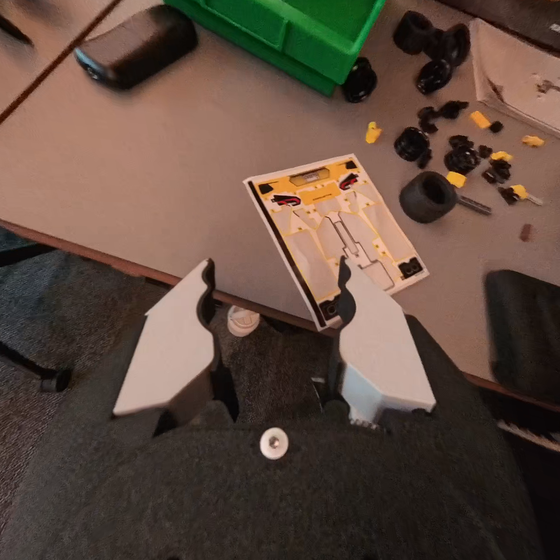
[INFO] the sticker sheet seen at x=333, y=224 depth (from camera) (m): 0.202
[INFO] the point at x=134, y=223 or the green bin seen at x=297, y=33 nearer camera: point at x=134, y=223
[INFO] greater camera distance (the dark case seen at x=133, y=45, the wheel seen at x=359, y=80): wheel
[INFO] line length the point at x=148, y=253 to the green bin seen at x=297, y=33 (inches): 8.6
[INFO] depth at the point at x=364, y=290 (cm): 10.3
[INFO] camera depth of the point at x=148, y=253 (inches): 6.3
